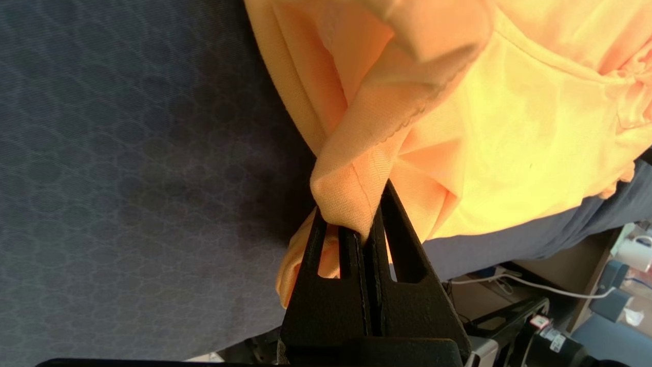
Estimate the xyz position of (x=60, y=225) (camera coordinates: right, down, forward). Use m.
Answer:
(-0.071, 0.011, 0.089)

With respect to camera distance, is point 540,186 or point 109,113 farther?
point 540,186

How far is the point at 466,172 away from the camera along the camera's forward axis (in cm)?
18.3

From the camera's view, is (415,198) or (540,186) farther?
(540,186)

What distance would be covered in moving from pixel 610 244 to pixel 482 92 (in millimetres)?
1296

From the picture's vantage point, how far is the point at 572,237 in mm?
449

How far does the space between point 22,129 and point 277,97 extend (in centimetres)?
6.5

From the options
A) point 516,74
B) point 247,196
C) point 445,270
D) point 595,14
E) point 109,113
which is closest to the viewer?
point 109,113

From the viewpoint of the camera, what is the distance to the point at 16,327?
101 mm

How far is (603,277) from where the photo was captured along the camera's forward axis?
113.9 cm

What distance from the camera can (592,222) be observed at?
443 millimetres

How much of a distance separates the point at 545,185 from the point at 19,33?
0.31 meters

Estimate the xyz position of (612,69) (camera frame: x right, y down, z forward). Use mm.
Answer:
(226, -89, 263)

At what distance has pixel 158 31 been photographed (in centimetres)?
8.2

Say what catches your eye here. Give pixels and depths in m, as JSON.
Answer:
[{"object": "cloth", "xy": [511, 128], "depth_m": 0.191}]

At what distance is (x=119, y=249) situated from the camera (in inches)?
3.98

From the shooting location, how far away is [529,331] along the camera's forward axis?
21.76 inches

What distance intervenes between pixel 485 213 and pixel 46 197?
22.4 centimetres
